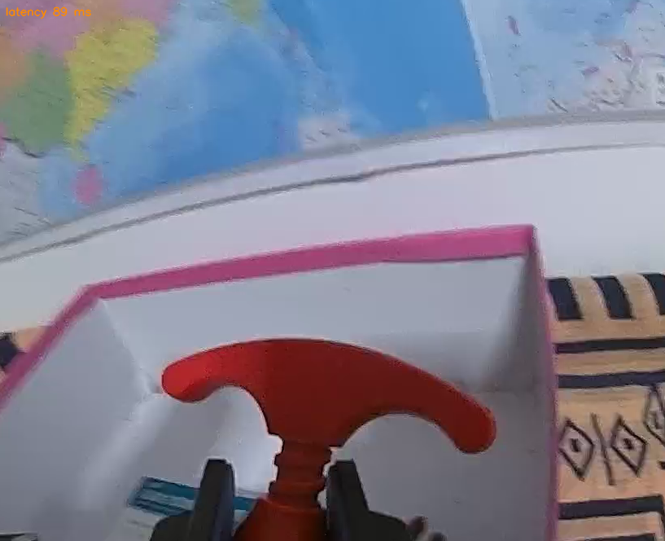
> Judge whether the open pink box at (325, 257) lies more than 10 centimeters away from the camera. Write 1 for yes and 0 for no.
1
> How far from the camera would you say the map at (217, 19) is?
roughly 24.7 centimeters
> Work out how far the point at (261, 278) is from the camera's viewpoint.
roughly 27.7 centimeters
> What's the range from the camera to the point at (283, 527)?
roughly 9.8 centimeters
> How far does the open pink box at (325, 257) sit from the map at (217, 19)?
roughly 14.5 centimeters
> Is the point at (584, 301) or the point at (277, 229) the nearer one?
the point at (584, 301)
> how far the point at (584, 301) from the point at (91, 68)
roughly 32.4 centimeters
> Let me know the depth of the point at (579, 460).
roughly 22.7 centimeters
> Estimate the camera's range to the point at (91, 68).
roughly 28.0 centimeters
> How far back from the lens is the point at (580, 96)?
roughly 21.8 centimeters
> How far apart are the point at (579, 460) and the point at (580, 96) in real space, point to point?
roughly 18.4 centimeters
